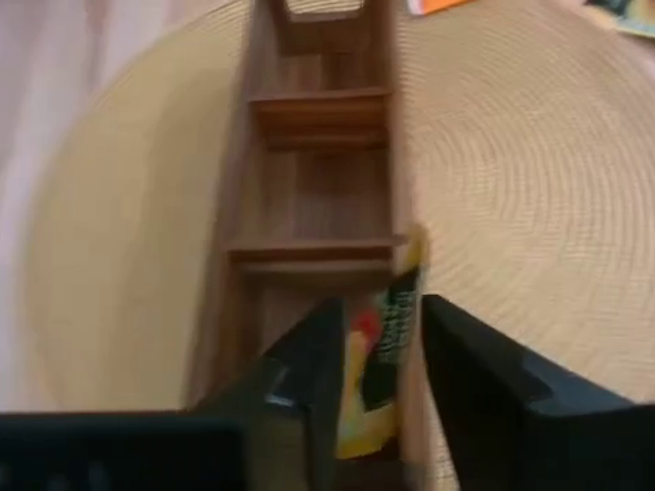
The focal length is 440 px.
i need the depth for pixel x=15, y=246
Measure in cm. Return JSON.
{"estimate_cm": 24.0}
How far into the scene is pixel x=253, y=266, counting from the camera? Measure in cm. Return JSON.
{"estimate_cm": 18.2}
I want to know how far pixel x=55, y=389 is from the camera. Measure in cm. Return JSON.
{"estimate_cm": 20.0}
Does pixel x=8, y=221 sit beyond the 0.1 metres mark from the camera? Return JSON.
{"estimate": true}
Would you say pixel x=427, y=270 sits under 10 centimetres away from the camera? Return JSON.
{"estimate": false}
